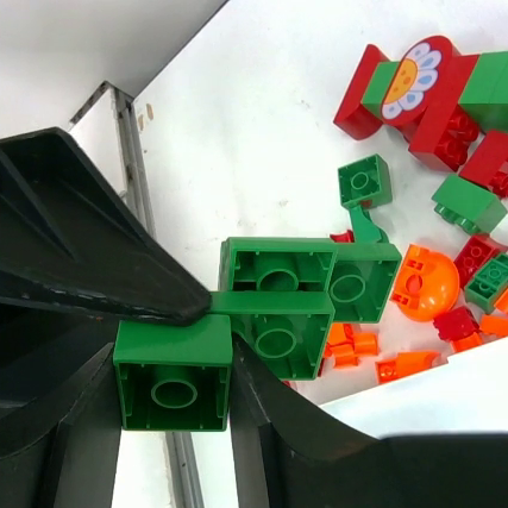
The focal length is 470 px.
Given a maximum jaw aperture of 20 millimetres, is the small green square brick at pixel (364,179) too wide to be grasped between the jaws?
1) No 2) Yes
2
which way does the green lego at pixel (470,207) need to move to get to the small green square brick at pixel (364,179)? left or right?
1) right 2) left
2
